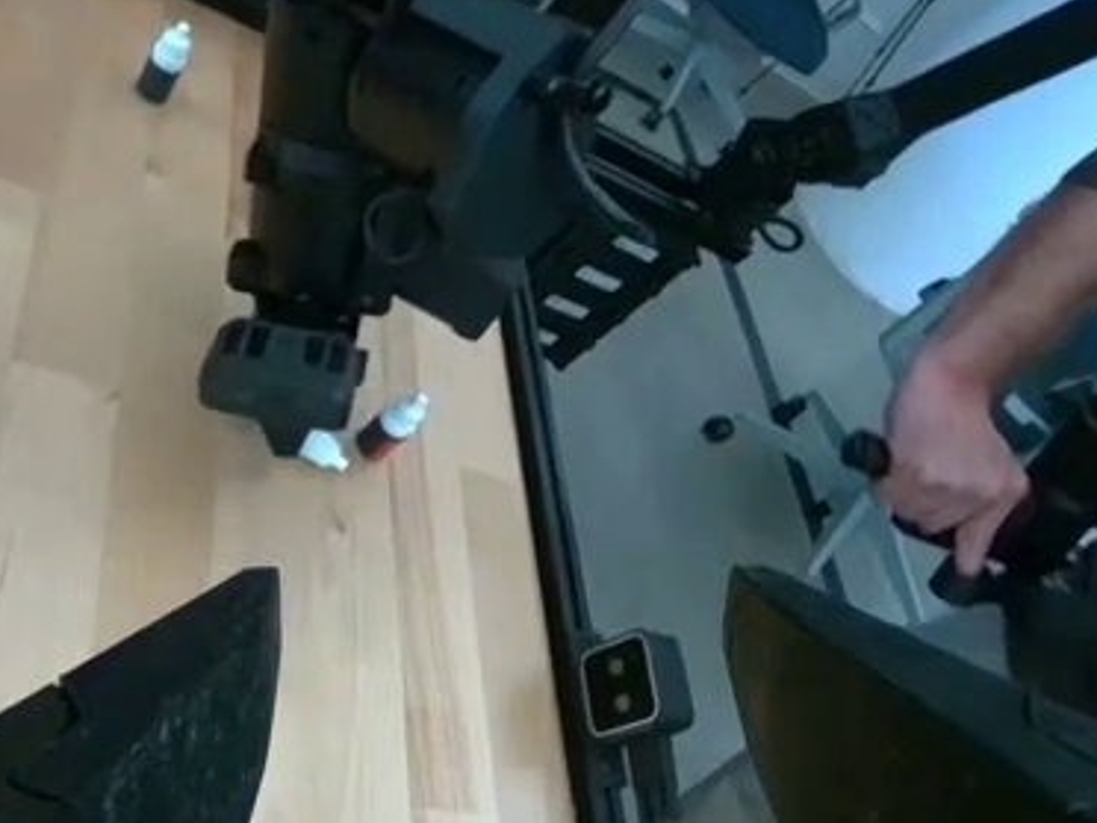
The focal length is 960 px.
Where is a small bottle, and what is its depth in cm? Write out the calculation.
Position in the image: (390, 432)
Endpoints: (359, 451), (428, 400)
Span in the image = √((428 - 359)² + (451 - 400)²) = 86 px
Actual span ≈ 4.5 cm
Distance = focal length · actual span / span in the image = 960 · 4.5 / 86 = 50.2 cm
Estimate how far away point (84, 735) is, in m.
0.064
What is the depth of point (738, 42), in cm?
310.9
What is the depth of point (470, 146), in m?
0.288
